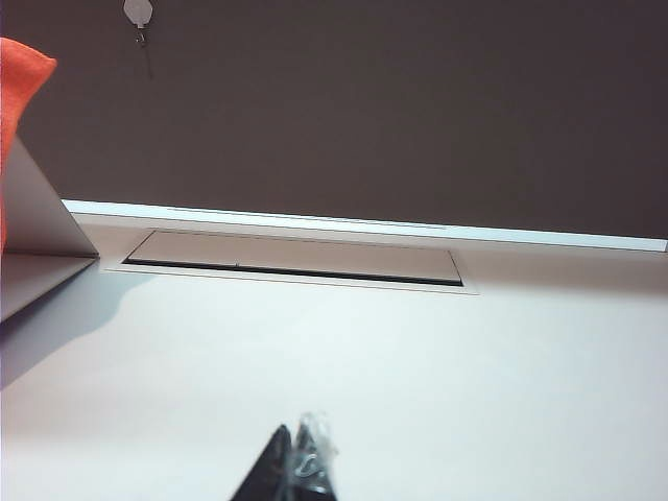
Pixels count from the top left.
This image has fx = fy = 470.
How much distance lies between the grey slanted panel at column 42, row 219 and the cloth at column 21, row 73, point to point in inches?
6.9
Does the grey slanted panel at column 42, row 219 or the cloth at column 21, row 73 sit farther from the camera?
grey slanted panel
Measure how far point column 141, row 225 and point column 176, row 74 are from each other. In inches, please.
7.6
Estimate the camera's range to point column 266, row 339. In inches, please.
16.0
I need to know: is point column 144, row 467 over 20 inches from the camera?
Nope
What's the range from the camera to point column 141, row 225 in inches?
24.0
